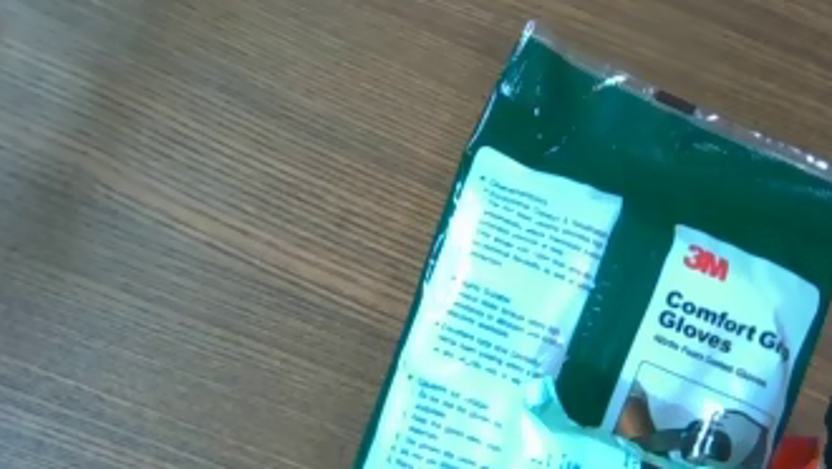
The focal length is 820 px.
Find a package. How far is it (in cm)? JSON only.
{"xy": [634, 268], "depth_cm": 26.9}
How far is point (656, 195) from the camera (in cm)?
27.6
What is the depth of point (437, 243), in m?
0.268
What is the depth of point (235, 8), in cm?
28.9
